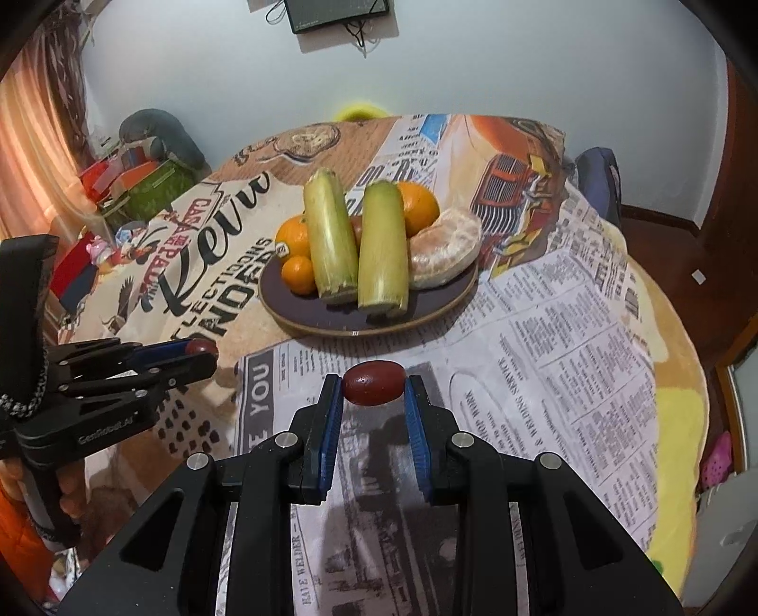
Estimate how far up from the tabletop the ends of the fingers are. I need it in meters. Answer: 0.055 m
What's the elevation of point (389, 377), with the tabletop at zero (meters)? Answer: 0.069 m
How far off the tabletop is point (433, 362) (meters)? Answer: 0.000 m
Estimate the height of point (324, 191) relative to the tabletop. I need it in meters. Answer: 0.076 m
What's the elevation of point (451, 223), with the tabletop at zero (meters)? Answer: 0.039 m
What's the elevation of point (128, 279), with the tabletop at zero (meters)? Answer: 0.028 m
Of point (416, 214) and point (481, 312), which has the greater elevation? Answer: point (416, 214)
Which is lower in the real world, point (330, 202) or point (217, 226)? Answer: point (217, 226)
